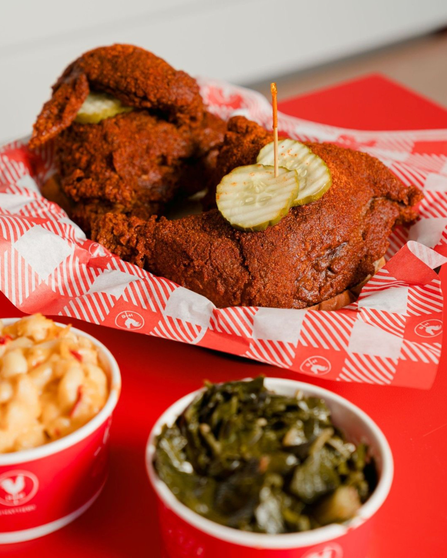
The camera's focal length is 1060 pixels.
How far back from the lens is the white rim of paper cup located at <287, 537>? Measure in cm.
40.6 cm
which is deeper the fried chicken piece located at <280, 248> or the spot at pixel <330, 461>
the fried chicken piece located at <280, 248>
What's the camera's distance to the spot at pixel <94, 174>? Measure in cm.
66.4 cm
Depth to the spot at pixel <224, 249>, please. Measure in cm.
57.2 cm
